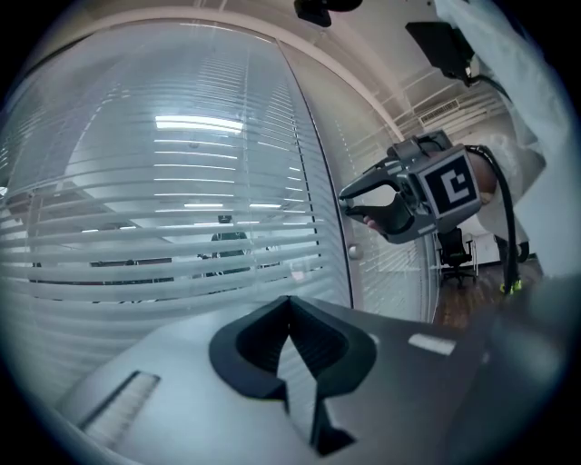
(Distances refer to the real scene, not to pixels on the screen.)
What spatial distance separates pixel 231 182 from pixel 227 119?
12.0cm

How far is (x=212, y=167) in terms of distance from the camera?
0.505 feet

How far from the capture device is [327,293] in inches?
7.91

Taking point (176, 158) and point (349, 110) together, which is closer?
point (176, 158)

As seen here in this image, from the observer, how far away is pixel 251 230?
16.5 cm

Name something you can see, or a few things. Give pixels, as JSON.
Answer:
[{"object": "office chair", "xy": [457, 262]}]

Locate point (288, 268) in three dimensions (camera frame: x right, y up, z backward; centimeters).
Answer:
(-0.1, -4.8, -17.7)

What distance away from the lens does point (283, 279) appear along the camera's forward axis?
17.1cm

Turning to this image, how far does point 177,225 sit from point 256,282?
0.355ft

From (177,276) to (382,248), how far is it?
0.434 m

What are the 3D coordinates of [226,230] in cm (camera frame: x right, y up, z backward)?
(-7.2, 0.2, -15.0)

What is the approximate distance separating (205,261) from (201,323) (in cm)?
6.8

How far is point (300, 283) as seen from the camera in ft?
0.593

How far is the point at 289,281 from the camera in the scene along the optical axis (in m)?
0.173

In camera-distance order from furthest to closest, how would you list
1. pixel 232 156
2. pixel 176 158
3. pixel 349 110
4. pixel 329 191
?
1. pixel 349 110
2. pixel 329 191
3. pixel 232 156
4. pixel 176 158

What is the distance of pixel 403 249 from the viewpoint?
437 mm

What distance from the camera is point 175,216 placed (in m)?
0.123

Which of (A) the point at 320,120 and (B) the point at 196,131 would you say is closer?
(B) the point at 196,131
